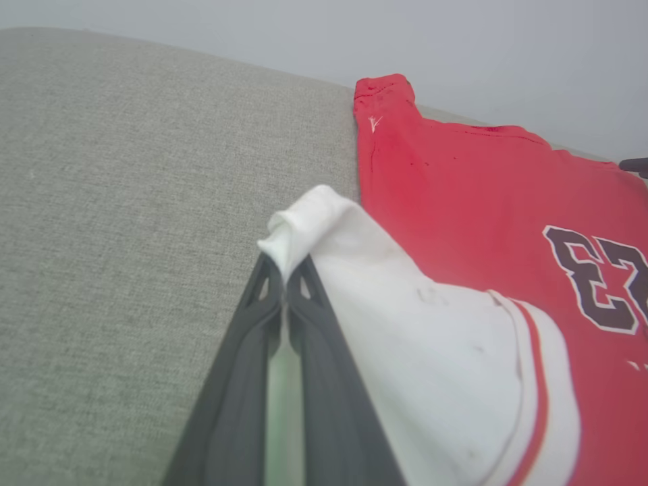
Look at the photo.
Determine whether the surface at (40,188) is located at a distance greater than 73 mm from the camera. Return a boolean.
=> true
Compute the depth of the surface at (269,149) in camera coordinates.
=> about 23.0 cm
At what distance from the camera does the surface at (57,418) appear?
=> about 10.7 cm
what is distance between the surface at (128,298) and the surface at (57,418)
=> about 4.9 cm
